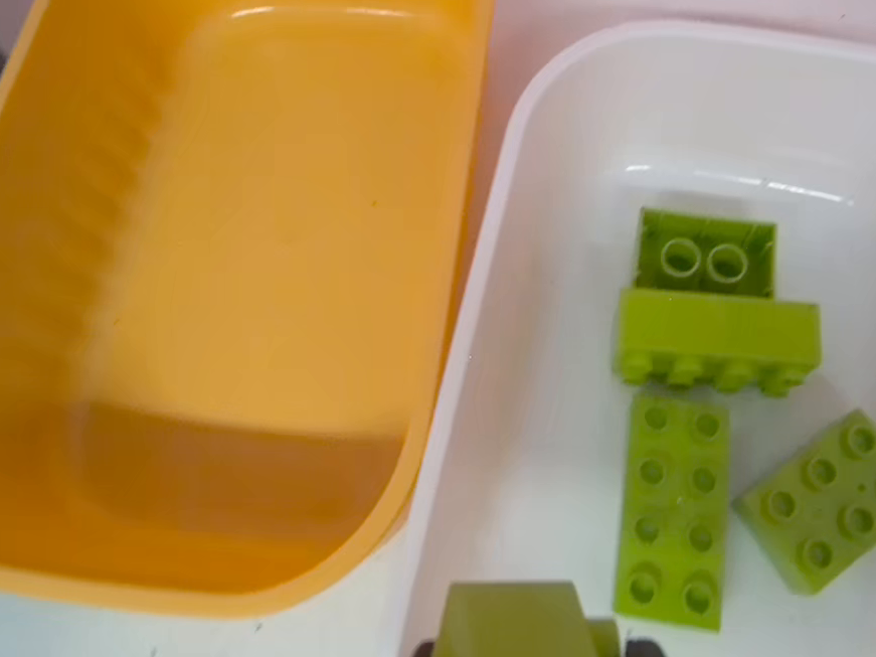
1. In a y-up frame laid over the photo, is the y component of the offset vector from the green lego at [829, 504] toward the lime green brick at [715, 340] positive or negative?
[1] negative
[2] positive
2
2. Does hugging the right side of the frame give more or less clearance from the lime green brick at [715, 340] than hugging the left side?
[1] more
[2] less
2
